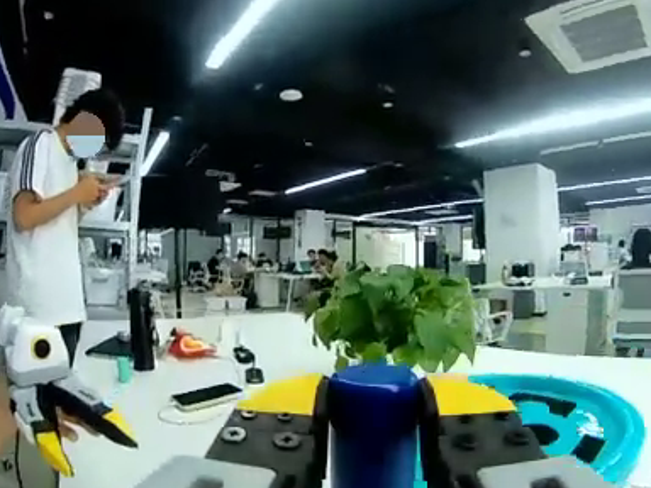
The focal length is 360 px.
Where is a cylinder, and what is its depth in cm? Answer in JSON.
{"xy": [372, 397], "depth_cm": 9.8}
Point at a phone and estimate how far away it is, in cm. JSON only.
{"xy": [202, 397], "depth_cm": 64.2}
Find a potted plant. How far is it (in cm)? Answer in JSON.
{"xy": [406, 316], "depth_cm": 64.5}
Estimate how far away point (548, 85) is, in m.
2.962
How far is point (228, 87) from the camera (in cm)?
326.9
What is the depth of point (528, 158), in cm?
524.9
